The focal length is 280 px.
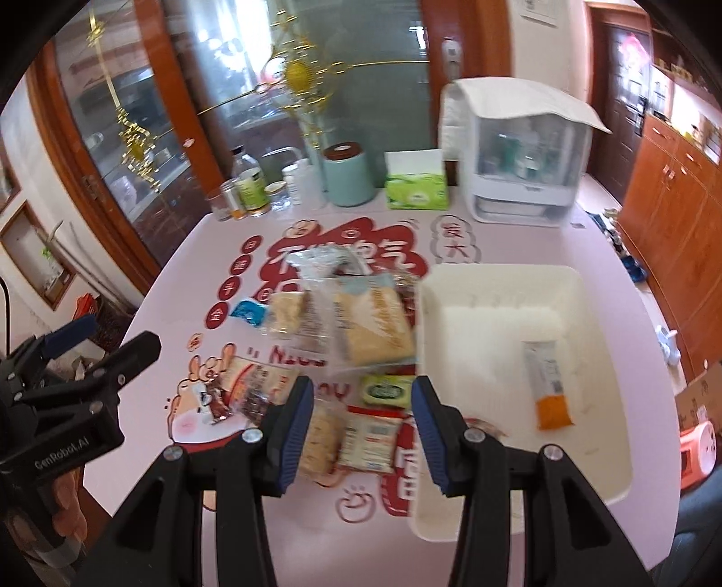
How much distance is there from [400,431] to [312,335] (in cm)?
16.7

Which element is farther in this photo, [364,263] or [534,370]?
[364,263]

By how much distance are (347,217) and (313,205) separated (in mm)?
107

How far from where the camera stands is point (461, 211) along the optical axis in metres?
0.545

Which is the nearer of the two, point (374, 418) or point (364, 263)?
point (374, 418)

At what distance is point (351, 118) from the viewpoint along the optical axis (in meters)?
0.541

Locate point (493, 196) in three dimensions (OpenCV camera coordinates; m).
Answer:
(0.244, -0.212, 0.440)

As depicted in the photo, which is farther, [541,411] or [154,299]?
[154,299]

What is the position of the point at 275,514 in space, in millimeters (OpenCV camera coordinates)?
(-106, 249, 259)

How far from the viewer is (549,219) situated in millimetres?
472

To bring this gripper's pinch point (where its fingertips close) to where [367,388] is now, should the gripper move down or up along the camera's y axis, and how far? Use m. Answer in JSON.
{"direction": "down", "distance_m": 0.059}

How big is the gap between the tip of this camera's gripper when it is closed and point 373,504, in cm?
22.5

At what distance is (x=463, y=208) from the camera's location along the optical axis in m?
0.550

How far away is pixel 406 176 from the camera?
537 millimetres

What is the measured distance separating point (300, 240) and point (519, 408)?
1.662 feet

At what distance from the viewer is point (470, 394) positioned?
317 millimetres

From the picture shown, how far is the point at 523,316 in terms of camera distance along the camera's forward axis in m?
0.367

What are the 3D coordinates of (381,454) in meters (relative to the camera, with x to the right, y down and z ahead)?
(0.022, 0.163, 0.282)

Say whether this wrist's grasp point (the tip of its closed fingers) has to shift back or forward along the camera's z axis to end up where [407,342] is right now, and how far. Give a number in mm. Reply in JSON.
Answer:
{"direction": "forward", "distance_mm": 220}

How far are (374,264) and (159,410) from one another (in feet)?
1.545

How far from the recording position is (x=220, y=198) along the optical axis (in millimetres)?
641

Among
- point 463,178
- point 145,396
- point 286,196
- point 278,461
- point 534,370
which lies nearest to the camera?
point 278,461

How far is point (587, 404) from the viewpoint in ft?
0.831

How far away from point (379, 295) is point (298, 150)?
0.474 m

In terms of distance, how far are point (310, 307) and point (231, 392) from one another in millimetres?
172

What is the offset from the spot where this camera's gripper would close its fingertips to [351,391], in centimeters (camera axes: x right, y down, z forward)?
(-1.5, 6.9, 22.1)

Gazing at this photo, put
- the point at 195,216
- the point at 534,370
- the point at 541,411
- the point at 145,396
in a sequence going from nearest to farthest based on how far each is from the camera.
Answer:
the point at 541,411 → the point at 534,370 → the point at 145,396 → the point at 195,216
